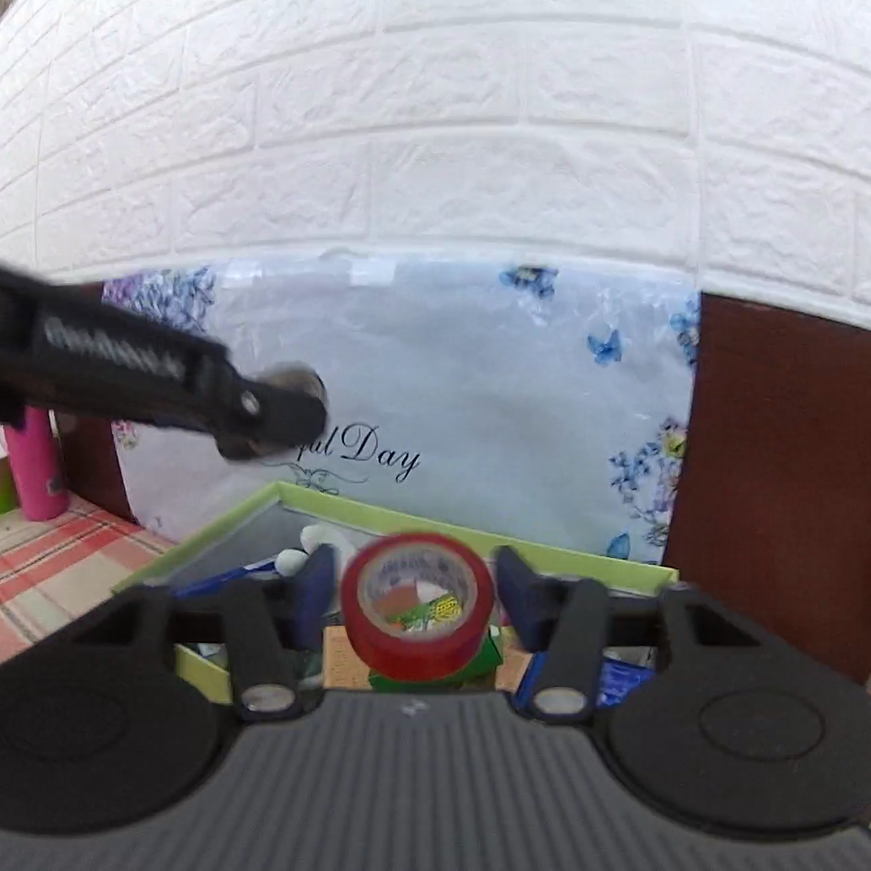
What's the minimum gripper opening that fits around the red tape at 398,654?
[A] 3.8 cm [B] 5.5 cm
A

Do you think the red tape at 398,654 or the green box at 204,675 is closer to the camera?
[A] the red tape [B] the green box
A

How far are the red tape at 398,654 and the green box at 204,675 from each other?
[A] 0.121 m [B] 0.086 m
A

